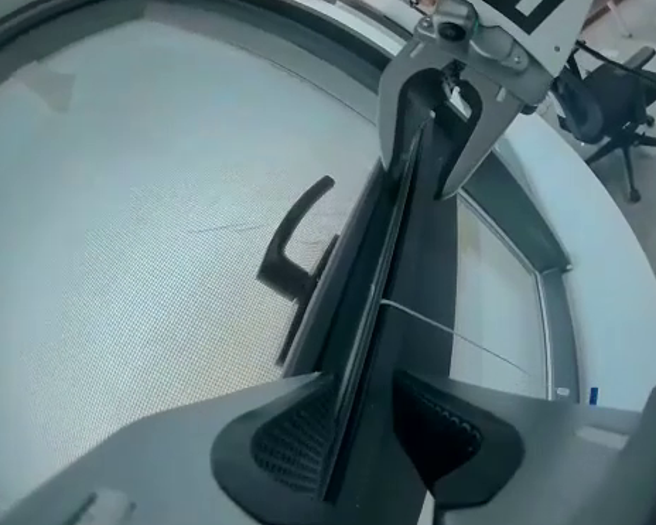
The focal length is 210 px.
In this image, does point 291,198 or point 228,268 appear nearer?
point 228,268

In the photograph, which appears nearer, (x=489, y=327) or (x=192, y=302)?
(x=192, y=302)

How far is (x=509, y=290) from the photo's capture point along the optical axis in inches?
16.24

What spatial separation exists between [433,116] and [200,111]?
38.5cm

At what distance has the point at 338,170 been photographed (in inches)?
10.97

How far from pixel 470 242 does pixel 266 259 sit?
1.392 ft

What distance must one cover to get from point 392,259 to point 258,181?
0.172 m

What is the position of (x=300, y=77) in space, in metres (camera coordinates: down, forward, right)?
(-0.357, 0.341, -0.064)

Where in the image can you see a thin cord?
(457,330)

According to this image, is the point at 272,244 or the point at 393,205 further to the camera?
the point at 272,244

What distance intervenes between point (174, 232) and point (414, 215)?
0.651 ft

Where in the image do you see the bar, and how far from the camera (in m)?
[378, 293], 0.118 m

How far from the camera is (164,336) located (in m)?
0.139

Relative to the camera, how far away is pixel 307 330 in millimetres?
109

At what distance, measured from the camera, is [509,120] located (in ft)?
0.335

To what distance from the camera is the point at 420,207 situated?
0.153 metres

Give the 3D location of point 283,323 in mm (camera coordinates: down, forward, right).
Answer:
(51, 177, -38)

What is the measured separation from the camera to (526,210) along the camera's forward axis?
397 millimetres

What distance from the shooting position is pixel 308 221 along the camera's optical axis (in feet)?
0.738
